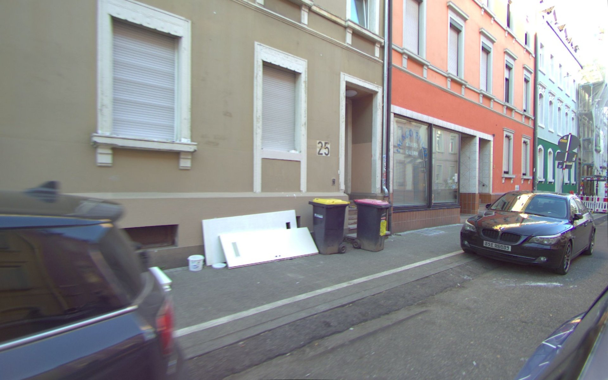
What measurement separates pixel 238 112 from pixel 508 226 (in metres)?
5.52

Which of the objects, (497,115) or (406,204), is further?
(497,115)

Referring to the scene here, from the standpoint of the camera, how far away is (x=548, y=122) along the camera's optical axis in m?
19.4

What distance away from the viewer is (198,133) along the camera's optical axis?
5.33 m

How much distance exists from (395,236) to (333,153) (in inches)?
110

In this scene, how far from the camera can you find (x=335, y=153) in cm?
742

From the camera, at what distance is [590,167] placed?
28719mm

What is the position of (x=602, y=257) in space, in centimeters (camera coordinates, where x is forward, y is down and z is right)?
(705, 154, 679)

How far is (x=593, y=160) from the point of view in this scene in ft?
97.8

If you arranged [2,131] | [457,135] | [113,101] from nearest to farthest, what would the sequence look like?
[2,131], [113,101], [457,135]

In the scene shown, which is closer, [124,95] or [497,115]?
[124,95]

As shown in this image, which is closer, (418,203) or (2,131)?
(2,131)

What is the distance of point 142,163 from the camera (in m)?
4.76

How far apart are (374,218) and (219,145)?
3.47m

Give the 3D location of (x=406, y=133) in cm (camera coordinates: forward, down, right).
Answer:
(951, -155, 321)

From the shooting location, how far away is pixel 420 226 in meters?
9.95

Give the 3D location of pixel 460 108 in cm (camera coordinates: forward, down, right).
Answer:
(1164, -278, 595)

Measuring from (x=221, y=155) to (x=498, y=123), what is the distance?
13561mm

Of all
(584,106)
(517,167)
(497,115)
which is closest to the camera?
(497,115)

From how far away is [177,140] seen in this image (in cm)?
500

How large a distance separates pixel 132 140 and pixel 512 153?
1697 cm

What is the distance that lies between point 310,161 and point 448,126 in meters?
6.72

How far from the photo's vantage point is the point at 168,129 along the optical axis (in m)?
5.18
